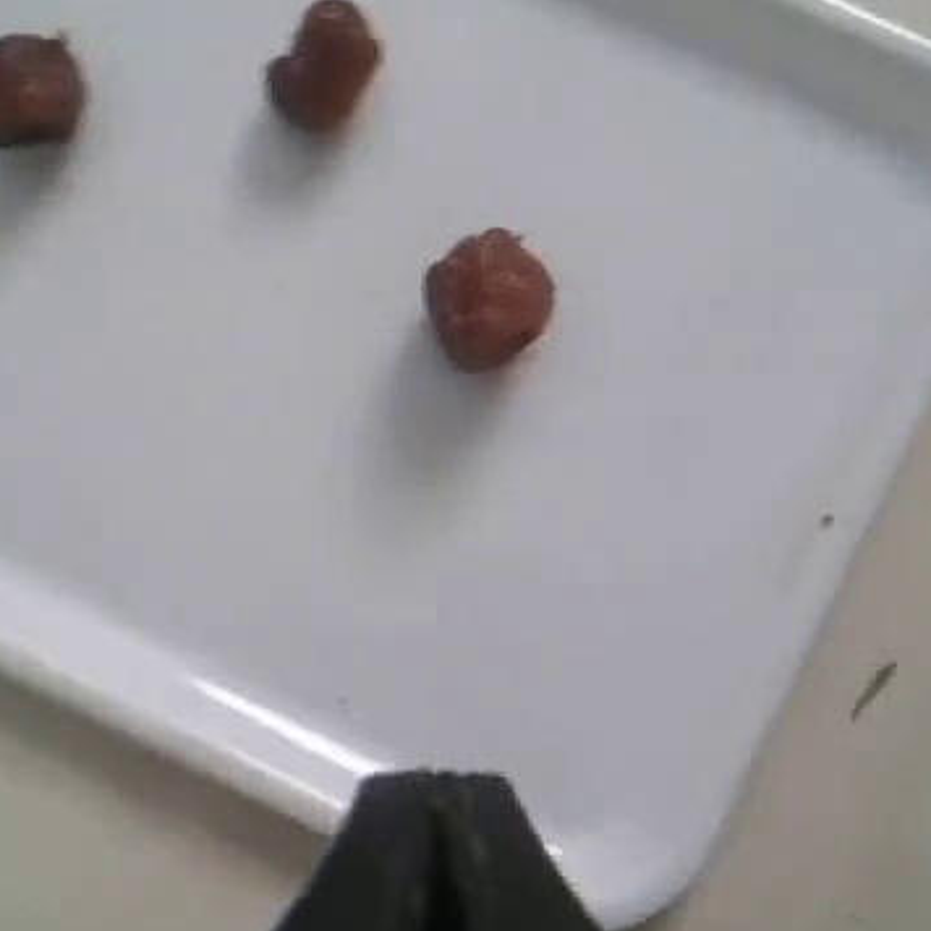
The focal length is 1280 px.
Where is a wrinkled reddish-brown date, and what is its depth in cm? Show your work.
Position in the image: (317, 84)
Edge pixels: (290, 118), (362, 15)
Size in pixels = sqrt((362 - 290)^2 + (118 - 15)^2) = 126 px
Physical size ≈ 2.5 cm
Distance from the camera = focal length * physical size / size in pixels = 1280 * 2.5 / 126 = 25.4 cm
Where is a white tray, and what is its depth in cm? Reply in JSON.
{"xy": [118, 414], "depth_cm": 27.5}
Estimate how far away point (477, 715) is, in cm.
26.7
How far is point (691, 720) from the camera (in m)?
0.263
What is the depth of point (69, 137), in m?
0.277
